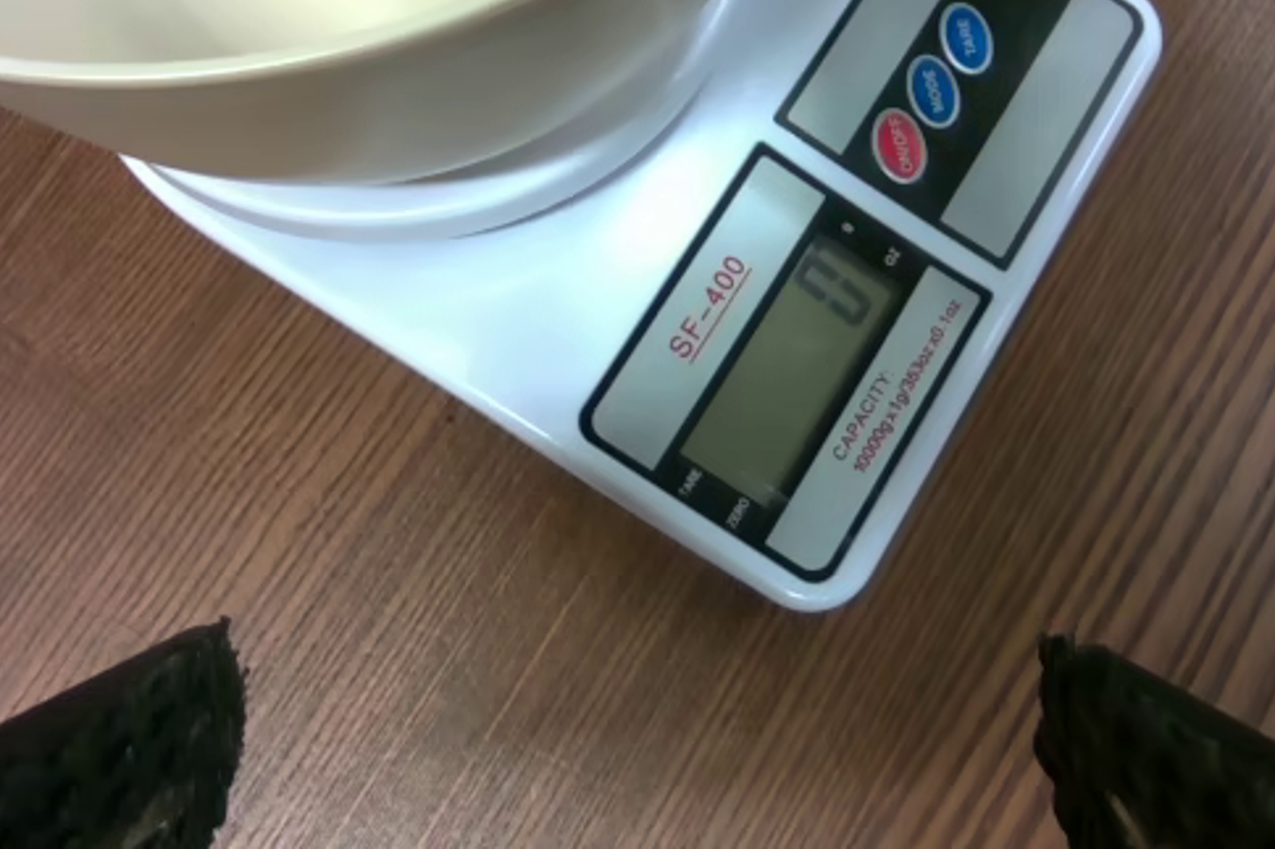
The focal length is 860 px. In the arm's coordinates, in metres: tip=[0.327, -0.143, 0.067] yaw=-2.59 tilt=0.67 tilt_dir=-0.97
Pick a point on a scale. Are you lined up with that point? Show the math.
Scale: at (724, 332)
Where the gripper would land if lowered straight down: (669, 626)
Offset right in the image: about 0.011 m
Offset up in the image: about 0.056 m
Image right, in the arm's axes = (cos(yaw), sin(yaw)) = (cos(-2.59), sin(-2.59)) = (-0.852, -0.524)
Image up, in the arm's axes = (-sin(yaw), cos(yaw)) = (0.524, -0.852)
Move = offset right * image right + offset up * image up = 0.011 * (-0.852, -0.524) + 0.056 * (0.524, -0.852) = (0.020, -0.053) m
Target = tip + move = (0.327, -0.143) + (0.020, -0.053) = (0.347, -0.196) m
Distance to move = sqrt(0.020^2 + (-0.053)^2) = 0.057 m
Lined up (within 0.02 m)? 0.057 >= 0.02, so no
